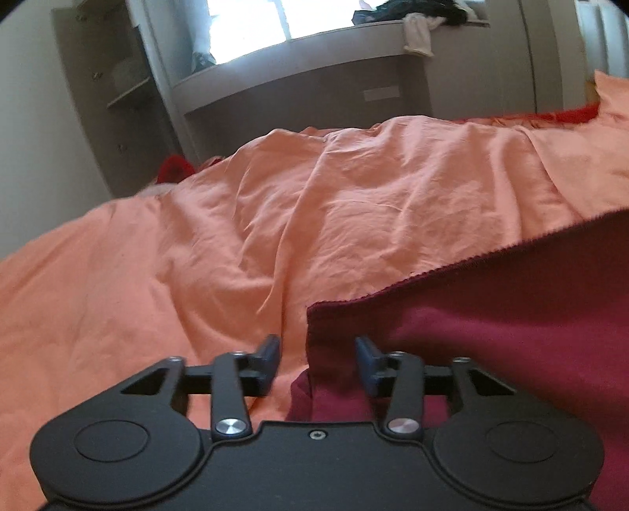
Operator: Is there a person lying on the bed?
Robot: No, nobody is lying on the bed.
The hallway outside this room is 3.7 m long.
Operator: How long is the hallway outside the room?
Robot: 3.7 m
Operator: Has the surface at (186, 260) got more than 0.21 metres of space between it and the camera?
Robot: Yes
Operator: From the camera, how far is the orange bedsheet at pixel (196, 256)? Use m.
Robot: 0.347 metres
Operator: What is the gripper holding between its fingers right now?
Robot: Nothing, as far as can be seen
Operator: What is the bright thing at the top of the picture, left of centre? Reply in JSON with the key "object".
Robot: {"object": "window"}
Operator: closer one? the surface at (214, 43) / the surface at (318, 184)
Robot: The surface at (318, 184)
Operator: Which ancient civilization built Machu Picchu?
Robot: The Inca
